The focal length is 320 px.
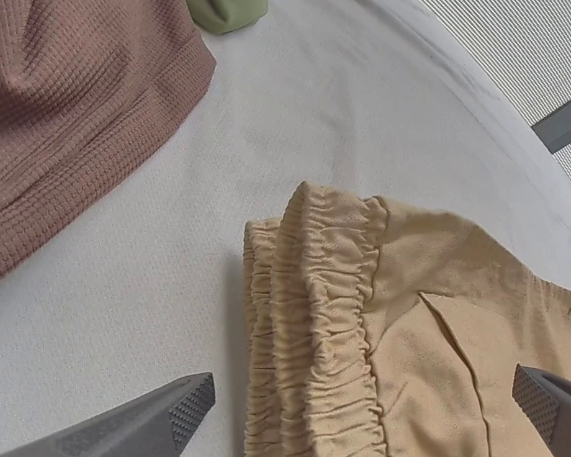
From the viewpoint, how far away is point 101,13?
115 millimetres

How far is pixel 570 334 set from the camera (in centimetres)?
24.1

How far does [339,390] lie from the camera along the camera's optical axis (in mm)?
84

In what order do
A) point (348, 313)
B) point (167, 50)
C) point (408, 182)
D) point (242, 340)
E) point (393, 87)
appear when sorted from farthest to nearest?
point (393, 87) > point (408, 182) > point (167, 50) > point (242, 340) > point (348, 313)

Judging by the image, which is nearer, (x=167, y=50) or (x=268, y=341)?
(x=268, y=341)

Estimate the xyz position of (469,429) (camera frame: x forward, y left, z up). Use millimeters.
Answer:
(96, -65, -78)

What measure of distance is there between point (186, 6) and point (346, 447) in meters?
0.220

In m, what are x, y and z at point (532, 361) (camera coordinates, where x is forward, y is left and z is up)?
(0.214, -0.208, -0.121)

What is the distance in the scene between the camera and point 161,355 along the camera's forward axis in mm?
106

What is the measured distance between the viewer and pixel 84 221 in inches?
4.40

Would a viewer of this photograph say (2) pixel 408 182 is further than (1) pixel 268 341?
Yes

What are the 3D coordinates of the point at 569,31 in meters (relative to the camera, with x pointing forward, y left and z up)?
(0.773, -1.029, 0.755)

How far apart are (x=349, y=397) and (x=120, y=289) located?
0.083 m

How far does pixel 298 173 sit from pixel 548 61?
1.384 meters

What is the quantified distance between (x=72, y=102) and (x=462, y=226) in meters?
0.180

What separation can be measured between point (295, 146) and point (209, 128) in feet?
0.170

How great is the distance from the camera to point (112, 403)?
0.091m

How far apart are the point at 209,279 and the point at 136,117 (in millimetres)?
74

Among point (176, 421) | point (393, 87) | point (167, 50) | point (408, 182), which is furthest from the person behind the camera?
point (393, 87)

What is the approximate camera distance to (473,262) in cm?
17.6

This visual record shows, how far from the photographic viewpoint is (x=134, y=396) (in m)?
0.095

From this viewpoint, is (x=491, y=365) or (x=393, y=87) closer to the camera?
(x=491, y=365)

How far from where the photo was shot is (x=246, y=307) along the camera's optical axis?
124 mm
